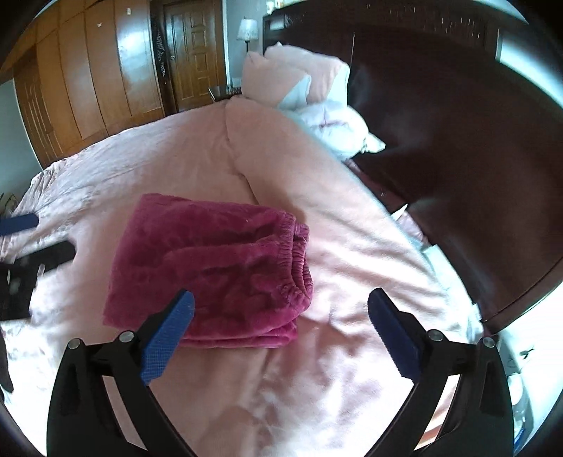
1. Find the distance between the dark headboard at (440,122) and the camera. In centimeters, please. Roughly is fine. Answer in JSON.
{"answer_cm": 36}
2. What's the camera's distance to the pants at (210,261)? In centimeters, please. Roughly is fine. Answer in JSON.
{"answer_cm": 29}
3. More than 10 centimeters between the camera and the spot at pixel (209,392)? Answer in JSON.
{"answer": true}
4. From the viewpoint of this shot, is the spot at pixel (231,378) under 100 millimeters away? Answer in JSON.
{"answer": false}
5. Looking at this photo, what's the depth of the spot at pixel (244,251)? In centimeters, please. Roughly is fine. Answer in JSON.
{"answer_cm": 30}
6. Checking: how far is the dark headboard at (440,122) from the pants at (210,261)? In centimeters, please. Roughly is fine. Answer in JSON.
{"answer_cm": 56}
